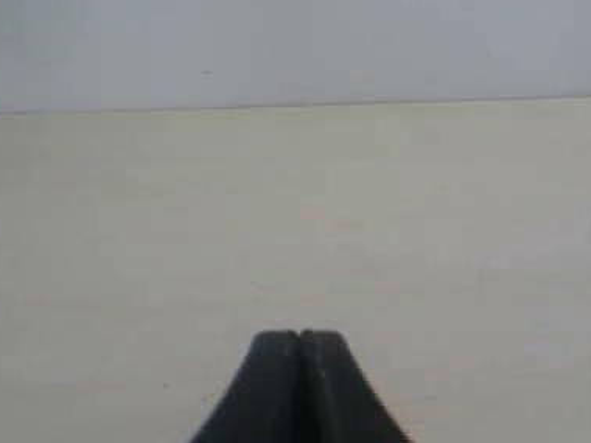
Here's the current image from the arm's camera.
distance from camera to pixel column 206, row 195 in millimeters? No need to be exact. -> 555 mm
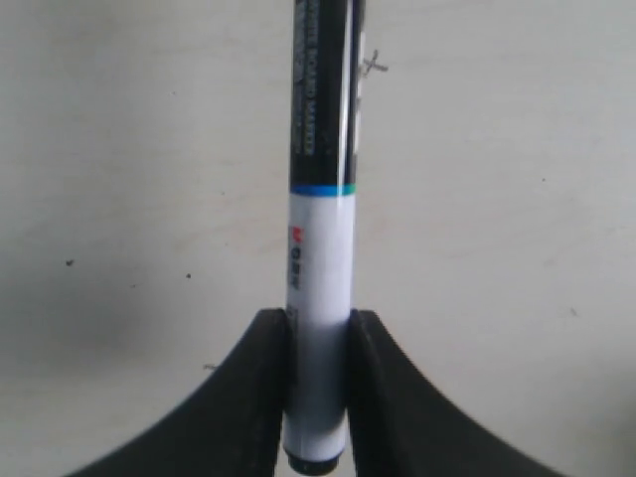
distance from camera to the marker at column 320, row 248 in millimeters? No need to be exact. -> 100 mm
